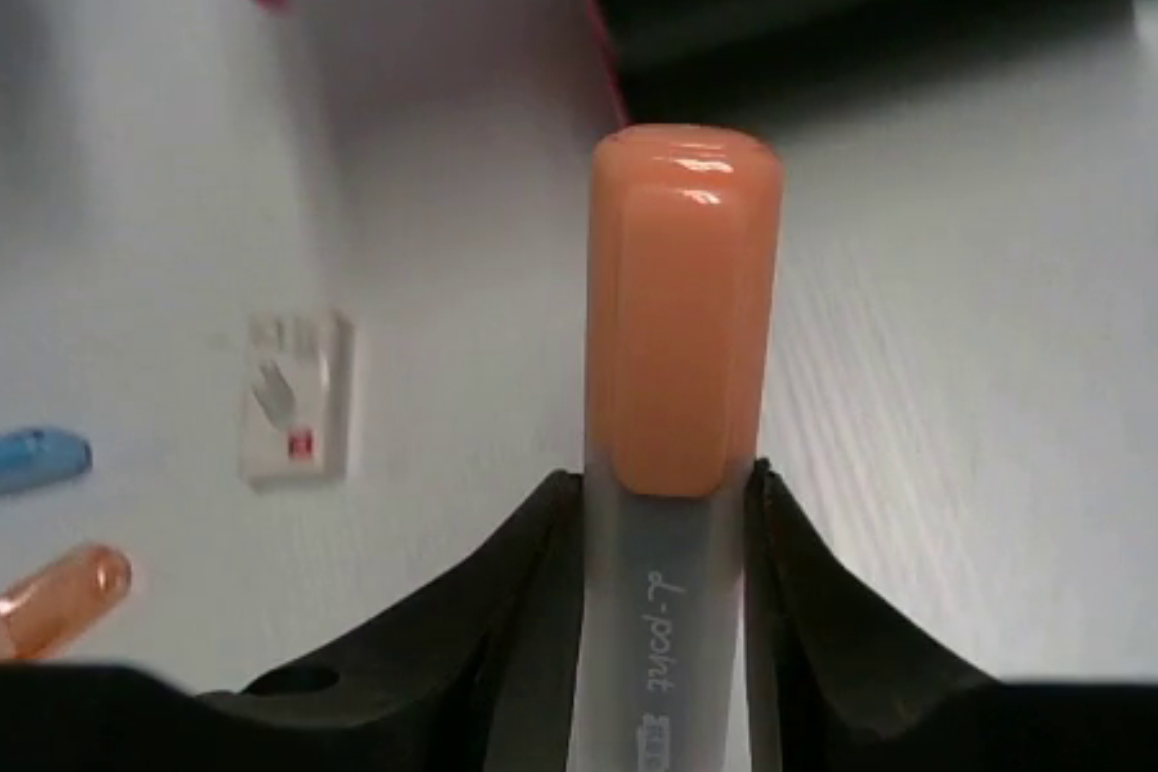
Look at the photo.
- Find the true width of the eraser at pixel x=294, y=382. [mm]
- About 33 mm.
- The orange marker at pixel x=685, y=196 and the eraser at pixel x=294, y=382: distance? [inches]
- About 9.9 in.
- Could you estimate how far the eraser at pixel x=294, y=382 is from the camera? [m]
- About 0.330 m.
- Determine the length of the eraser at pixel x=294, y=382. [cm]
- About 5.6 cm.
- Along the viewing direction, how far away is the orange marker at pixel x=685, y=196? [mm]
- About 119 mm.
